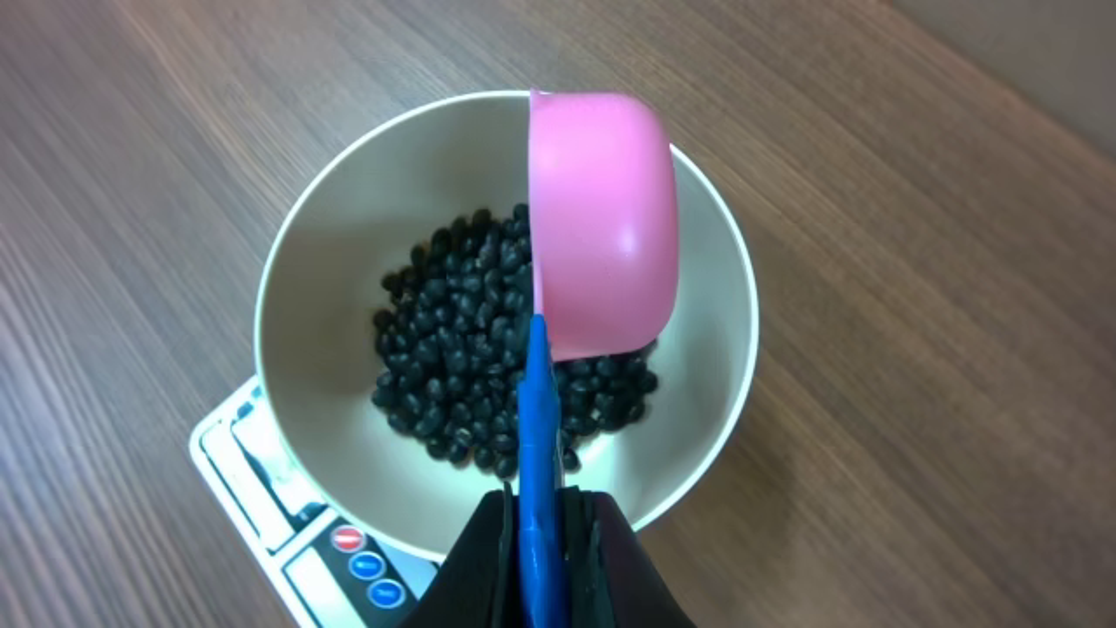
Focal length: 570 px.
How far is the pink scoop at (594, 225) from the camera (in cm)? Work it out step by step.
Real size ≈ 3.3 cm
Opposite edges: (532, 225), (677, 225)
Size in pixels = 677 − 532 = 145 px
Depth = focal length × real size / size in pixels = 570 × 3.3 / 145 = 13.0 cm
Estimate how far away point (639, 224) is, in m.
0.124
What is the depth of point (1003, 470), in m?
0.263
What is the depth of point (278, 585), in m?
0.241
